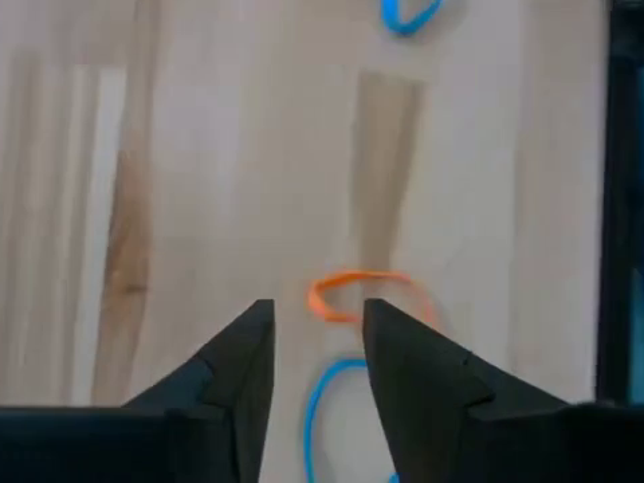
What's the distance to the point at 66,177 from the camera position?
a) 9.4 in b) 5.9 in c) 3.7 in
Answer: b
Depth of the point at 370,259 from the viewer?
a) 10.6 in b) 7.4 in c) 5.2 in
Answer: b
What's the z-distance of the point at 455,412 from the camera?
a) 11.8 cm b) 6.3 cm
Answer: b
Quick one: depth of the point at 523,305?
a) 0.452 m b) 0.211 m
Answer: b
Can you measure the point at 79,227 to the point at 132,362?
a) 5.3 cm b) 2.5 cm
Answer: a
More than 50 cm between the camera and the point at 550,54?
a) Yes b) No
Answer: b
